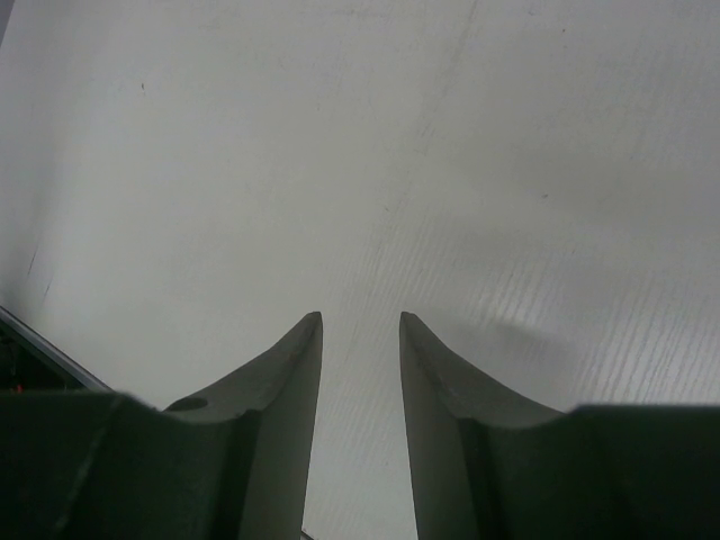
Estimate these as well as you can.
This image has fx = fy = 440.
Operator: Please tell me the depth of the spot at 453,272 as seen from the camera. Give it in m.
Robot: 0.269 m
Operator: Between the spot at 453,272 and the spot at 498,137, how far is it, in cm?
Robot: 8.7 cm
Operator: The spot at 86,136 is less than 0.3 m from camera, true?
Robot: no
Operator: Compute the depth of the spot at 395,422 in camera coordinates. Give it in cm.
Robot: 27.5 cm
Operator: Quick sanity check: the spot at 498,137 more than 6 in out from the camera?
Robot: yes
